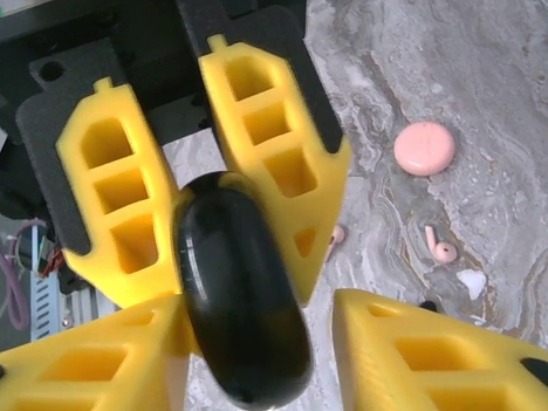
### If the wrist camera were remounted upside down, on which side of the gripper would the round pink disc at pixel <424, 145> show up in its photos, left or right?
left

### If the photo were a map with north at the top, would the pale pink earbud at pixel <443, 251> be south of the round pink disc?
yes

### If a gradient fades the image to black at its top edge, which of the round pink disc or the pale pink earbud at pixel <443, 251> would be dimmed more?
the round pink disc

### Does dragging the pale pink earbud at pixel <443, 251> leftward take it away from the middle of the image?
no

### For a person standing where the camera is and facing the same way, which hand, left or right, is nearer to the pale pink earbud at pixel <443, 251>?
right

